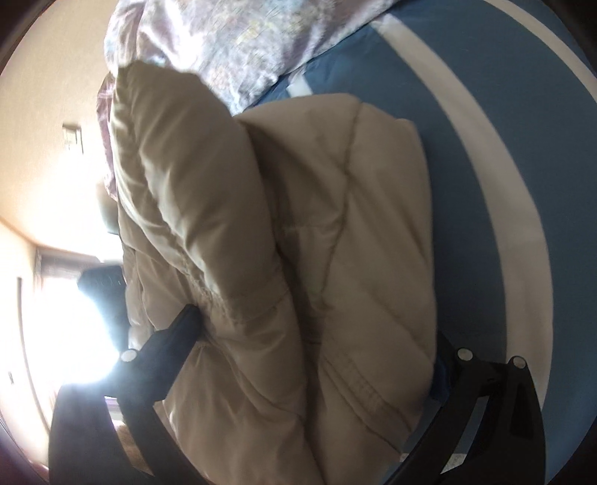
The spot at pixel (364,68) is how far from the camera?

Approx. 15.9cm

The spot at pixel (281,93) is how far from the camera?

Approx. 25.3cm

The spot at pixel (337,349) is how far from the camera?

Approx. 7.9cm

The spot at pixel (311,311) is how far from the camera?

Approx. 8.9cm

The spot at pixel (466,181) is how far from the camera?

Approx. 9.9cm

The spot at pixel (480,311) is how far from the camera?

Approx. 8.6cm

